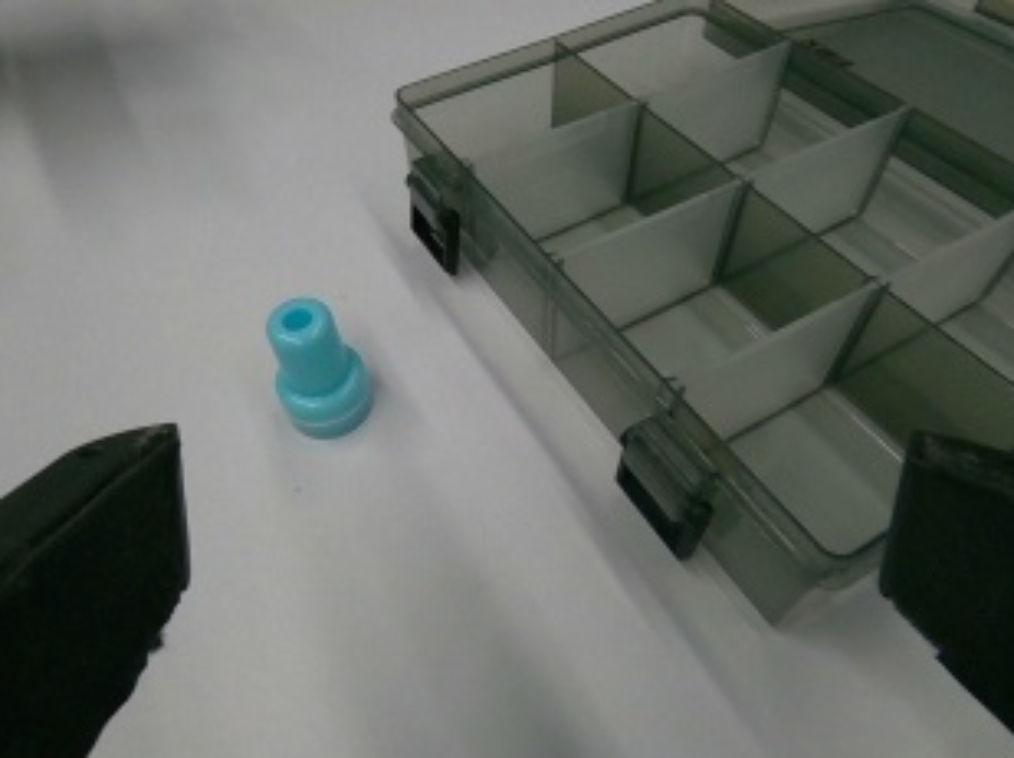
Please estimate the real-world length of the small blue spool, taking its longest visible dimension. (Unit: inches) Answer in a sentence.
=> A ruler laid along the small blue spool would read about 1.5 inches.
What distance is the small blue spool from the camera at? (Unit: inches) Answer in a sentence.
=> The camera sees the small blue spool at a depth of 7.6 inches.
